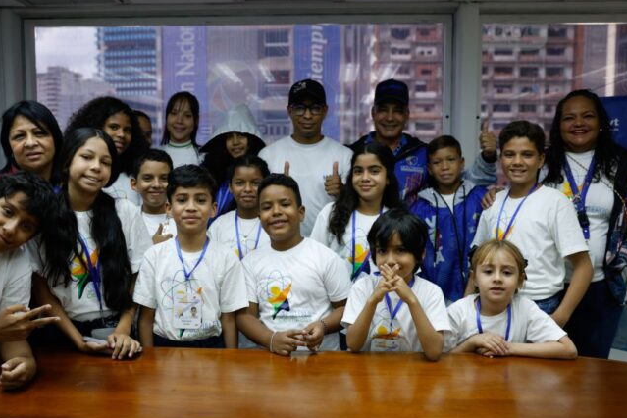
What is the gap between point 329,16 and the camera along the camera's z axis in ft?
15.2

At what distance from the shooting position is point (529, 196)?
2.60 m

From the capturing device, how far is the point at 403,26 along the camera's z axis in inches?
186

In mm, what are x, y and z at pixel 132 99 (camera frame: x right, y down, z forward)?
(-1564, -946, 4830)

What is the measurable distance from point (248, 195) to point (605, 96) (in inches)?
120

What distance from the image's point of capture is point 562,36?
4.78 meters

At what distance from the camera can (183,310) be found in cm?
216

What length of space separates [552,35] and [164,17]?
3.23 metres

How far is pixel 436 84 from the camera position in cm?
480

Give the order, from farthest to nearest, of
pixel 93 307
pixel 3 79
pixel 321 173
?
1. pixel 3 79
2. pixel 321 173
3. pixel 93 307

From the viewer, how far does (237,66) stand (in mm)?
4787

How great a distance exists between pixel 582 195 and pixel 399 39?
2471 mm

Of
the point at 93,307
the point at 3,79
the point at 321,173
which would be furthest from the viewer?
the point at 3,79

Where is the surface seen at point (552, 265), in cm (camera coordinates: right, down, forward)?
(106, 25, 252)

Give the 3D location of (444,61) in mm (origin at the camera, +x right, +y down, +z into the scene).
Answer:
(1082, -1226, 4747)

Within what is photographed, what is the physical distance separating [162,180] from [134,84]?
234 cm

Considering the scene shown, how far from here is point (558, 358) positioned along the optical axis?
198 cm

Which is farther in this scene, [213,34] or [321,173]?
[213,34]

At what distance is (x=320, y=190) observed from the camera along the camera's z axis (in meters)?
3.23

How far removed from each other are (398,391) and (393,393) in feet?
0.09

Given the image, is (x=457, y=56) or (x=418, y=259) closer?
(x=418, y=259)

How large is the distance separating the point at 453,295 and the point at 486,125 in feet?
3.98
